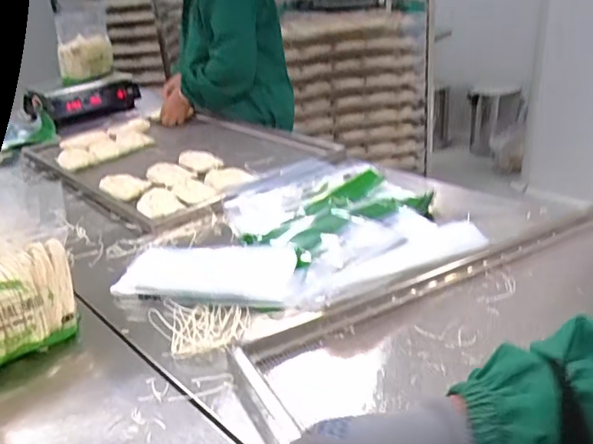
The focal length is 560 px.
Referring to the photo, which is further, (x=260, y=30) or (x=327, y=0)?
(x=327, y=0)

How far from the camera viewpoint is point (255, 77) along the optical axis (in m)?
1.570

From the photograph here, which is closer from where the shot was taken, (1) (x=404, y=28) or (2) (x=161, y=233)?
(2) (x=161, y=233)

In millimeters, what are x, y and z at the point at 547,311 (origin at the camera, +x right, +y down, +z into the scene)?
(393, 140, 873)

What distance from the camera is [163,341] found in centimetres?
82.8

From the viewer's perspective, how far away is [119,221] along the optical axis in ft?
3.882

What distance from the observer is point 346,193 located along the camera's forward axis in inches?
47.29

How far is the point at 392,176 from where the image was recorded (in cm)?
122.8

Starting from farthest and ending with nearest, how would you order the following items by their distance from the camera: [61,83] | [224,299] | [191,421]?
[61,83]
[224,299]
[191,421]

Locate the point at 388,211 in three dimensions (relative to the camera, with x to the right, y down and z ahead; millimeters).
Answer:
(181, -20, 1095)

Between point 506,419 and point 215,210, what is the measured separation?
0.924 metres

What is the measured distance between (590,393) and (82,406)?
25.32 inches

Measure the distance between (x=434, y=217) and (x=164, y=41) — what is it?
72.56 inches

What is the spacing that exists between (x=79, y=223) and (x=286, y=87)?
0.774 metres

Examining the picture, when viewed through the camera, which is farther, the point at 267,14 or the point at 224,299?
the point at 267,14

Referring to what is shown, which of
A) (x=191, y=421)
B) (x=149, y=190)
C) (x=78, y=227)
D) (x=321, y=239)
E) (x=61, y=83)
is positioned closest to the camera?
(x=191, y=421)

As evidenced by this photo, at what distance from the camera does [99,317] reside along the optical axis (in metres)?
0.911

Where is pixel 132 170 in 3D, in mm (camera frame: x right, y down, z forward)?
(-404, -128, 1378)

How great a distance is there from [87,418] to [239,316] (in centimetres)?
25.5

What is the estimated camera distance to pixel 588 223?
102.3 cm

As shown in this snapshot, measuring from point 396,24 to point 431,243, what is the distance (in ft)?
4.433

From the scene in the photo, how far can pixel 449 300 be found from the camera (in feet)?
2.973

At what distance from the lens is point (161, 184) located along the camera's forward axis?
129.3cm
